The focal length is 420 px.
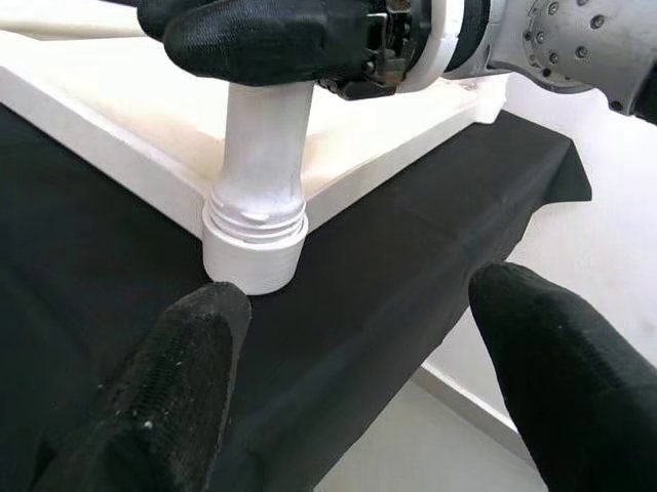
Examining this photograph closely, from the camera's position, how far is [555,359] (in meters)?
0.07

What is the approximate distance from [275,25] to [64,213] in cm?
21.8

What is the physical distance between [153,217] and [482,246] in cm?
28.4

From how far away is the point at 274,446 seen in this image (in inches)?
8.25

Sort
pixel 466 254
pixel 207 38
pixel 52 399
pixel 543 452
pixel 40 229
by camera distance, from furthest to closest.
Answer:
1. pixel 466 254
2. pixel 40 229
3. pixel 52 399
4. pixel 207 38
5. pixel 543 452

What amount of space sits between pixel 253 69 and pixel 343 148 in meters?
0.24

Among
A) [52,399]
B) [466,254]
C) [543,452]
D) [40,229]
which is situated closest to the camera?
[543,452]

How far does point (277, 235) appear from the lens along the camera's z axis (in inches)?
8.80

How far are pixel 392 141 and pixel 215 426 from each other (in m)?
0.35

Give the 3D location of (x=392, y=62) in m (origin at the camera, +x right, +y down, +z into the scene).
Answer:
(0.023, -0.068, 0.154)

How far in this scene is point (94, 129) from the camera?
27.9cm

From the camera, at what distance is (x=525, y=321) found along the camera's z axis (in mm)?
77

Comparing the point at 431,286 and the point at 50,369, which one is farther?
the point at 431,286

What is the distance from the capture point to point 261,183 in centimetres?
20.6

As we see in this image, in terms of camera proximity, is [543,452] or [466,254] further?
[466,254]

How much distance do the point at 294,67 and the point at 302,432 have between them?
183 millimetres

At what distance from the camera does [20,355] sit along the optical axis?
0.20m

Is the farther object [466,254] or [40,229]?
[466,254]

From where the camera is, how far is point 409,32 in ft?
0.50

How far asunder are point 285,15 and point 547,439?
0.12 meters

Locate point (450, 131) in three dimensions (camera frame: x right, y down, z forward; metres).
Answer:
(0.145, -0.137, 0.501)

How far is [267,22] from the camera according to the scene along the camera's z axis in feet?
0.36

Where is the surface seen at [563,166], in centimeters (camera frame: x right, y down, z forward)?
(37.4, -12.6, 66.2)
